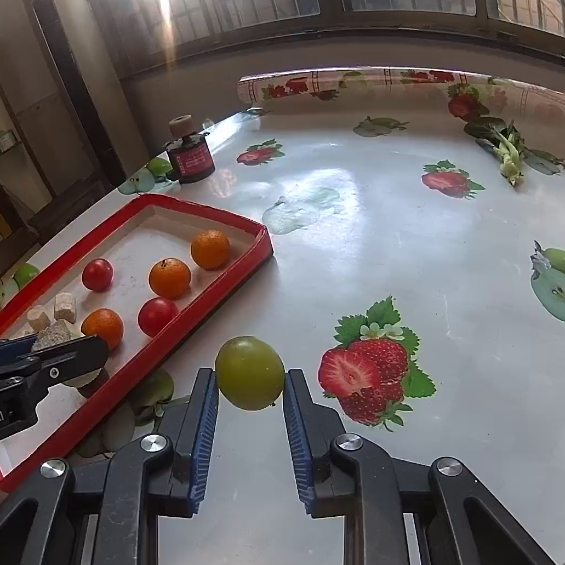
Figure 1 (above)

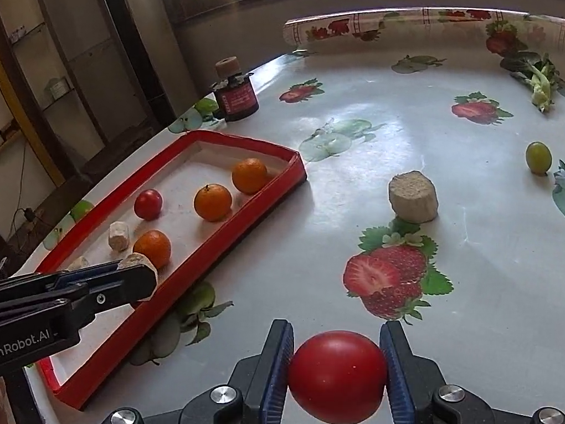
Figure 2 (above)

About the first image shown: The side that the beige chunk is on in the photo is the left.
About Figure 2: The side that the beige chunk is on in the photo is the right.
